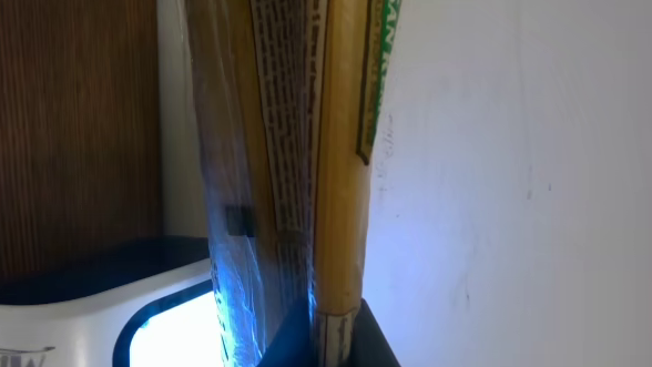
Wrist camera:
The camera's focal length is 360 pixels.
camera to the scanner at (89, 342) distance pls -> 12.4 centimetres
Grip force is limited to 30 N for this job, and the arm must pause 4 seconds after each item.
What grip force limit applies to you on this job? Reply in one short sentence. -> The grip force limit is 30 N.
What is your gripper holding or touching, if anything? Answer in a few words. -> A yellow-brown printed package
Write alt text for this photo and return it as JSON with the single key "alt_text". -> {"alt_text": "Close-up of a shiny yellow-brown printed package in front of a scuffed white surface, beside a white device with a glowing window"}
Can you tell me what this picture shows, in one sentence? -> A shiny yellow-brown package with printed text is seen very close up, with a white device with a brightly lit window and a dark wood-grain surface on the left and a scuffed white surface on the right.
